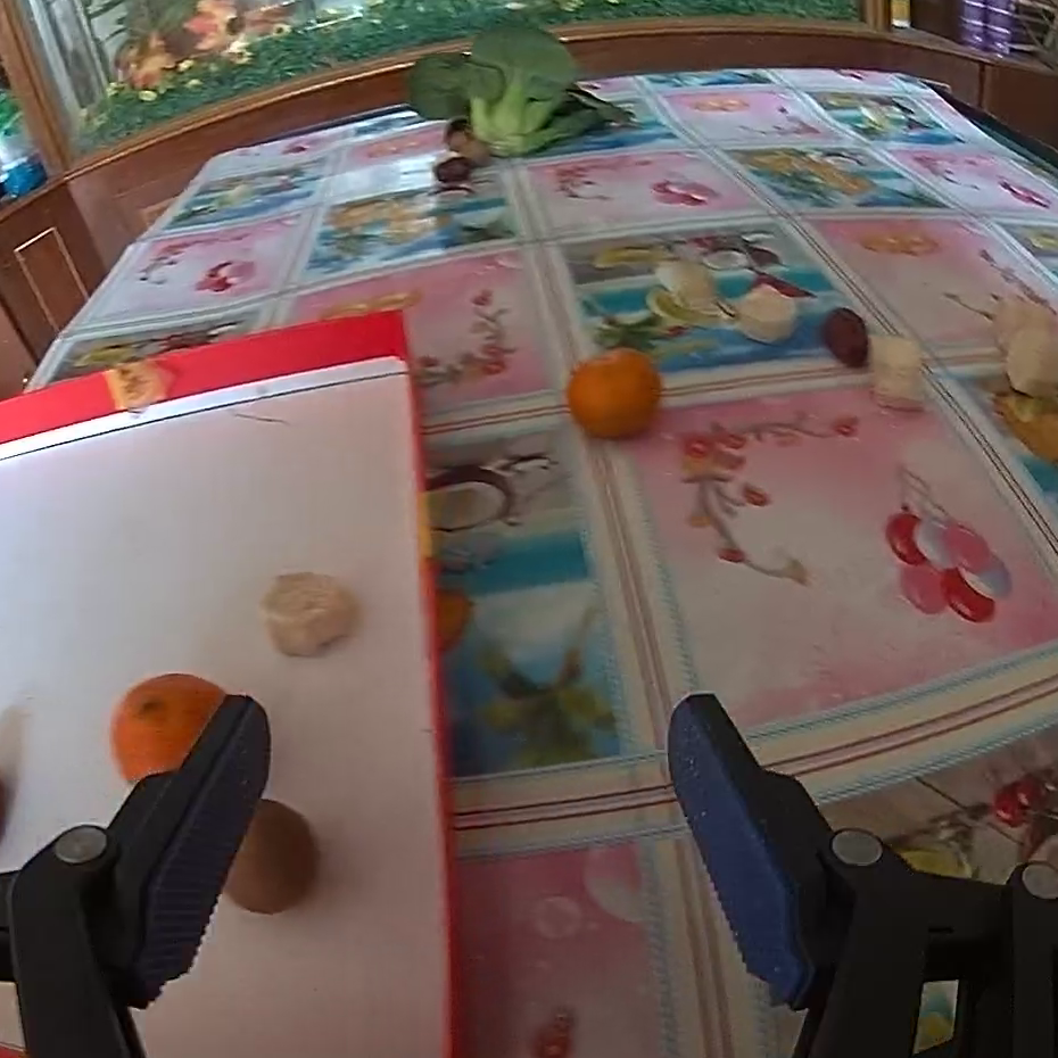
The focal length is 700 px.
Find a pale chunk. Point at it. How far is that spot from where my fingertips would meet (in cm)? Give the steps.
Where the fingertips would meet: at (463, 712), depth ≈ 13.1 cm
Pale chunk: at (305, 614), depth ≈ 17.6 cm
Ahead = object depth - fingertip depth = 17.6 - 13.1 = 4.5 cm
Right of the fingertips ≈ -4.1 cm
Down from the fingertips ≈ -1.3 cm
Straight-line distance = √(ahead² + right² + down²) = √(4.5² + (-4.1)² + (-1.3)²) = 6.2 cm
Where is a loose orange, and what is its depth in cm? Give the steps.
Location: (613, 394)
Edge pixels: (565, 394), (662, 394)
Apparent size = 662 - 565 = 97 px
True size ≈ 3.1 cm
Distance from the camera = focal length · true size / apparent size = 700 · 3.1 / 97 = 22.4 cm
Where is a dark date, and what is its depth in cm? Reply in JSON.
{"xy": [848, 336], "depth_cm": 23.1}
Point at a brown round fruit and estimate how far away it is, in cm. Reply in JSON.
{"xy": [271, 873], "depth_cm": 12.6}
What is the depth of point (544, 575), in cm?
19.4
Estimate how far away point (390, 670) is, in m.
0.174
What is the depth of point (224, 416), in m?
0.267
